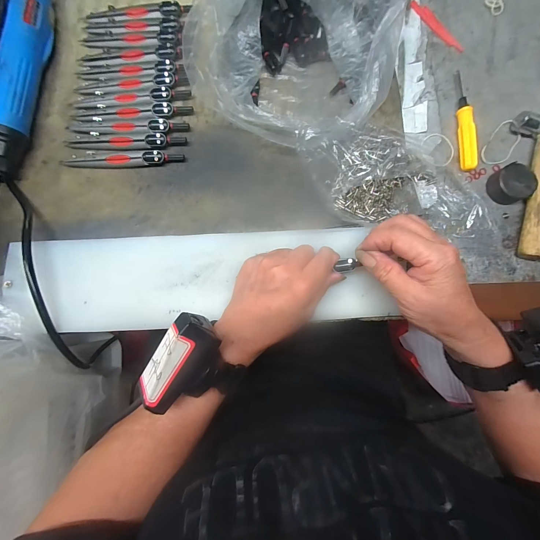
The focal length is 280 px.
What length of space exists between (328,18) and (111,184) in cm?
29.2

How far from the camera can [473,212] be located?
11.95 inches

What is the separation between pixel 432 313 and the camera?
21.8 cm

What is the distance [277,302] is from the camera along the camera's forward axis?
0.232 m

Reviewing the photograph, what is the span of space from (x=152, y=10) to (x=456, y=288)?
42.7 cm

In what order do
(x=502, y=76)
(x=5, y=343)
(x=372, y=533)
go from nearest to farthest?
(x=372, y=533)
(x=5, y=343)
(x=502, y=76)

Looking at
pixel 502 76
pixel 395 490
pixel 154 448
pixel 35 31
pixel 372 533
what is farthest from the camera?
pixel 502 76

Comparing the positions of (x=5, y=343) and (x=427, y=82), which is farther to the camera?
(x=427, y=82)

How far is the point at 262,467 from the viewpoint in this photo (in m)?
0.192

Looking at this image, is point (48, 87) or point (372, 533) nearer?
point (372, 533)

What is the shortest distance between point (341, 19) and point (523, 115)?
226 millimetres

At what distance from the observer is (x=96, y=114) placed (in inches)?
12.11

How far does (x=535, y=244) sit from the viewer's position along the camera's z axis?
0.287 meters

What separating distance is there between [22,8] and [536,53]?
565 mm

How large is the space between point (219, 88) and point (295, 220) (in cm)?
16.2

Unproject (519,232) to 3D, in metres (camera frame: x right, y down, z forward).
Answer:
(0.269, -0.041, 0.306)

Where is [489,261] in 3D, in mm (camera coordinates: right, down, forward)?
(233, -9, 302)

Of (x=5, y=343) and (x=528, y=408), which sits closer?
(x=528, y=408)

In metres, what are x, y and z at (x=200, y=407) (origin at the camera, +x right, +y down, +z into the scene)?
(-0.056, 0.112, 0.230)

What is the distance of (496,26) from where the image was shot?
340 mm

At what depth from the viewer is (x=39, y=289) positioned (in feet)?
0.886

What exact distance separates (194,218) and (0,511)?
0.313 metres

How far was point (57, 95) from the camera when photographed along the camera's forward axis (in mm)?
319
